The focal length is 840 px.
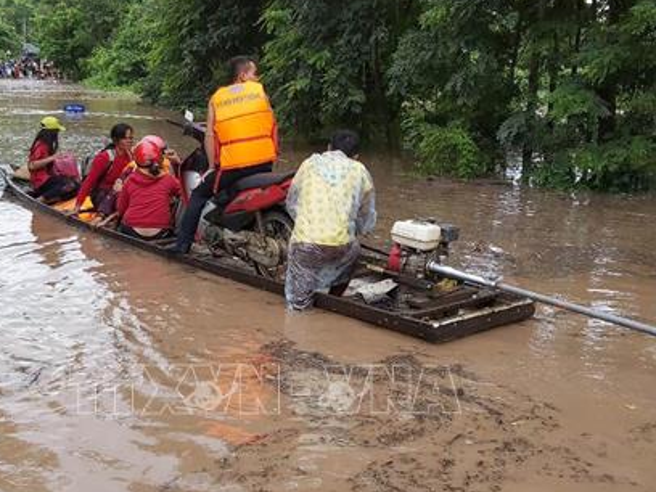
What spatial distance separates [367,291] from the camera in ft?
20.2

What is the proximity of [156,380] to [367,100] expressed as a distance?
1266 centimetres

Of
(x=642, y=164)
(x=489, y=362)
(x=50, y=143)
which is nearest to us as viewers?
(x=489, y=362)

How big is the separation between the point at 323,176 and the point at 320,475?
263 centimetres

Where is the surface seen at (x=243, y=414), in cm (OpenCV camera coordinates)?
(-46, 91, 451)

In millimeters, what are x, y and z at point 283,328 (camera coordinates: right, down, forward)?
(-315, 586, 5930)

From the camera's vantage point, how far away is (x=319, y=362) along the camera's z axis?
5305 millimetres

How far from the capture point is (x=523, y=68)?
13.2 metres

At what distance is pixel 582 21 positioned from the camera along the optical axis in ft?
40.0

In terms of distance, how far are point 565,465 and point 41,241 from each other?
5973 mm

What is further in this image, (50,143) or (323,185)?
(50,143)

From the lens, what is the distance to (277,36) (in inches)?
681

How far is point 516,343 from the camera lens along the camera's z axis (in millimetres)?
5775

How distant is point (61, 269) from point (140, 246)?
2.70 feet

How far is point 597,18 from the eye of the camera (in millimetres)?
12256

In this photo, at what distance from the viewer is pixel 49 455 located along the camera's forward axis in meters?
3.97

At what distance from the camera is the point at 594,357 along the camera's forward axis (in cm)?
560

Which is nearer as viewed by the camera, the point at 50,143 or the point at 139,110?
the point at 50,143

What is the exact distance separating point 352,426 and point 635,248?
542 cm

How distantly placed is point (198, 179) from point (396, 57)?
6.79m

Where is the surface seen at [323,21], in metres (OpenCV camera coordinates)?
(-0.08, -4.25, 15.85)

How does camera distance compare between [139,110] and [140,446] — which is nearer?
[140,446]

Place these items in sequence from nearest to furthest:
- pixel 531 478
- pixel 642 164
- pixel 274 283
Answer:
pixel 531 478
pixel 274 283
pixel 642 164
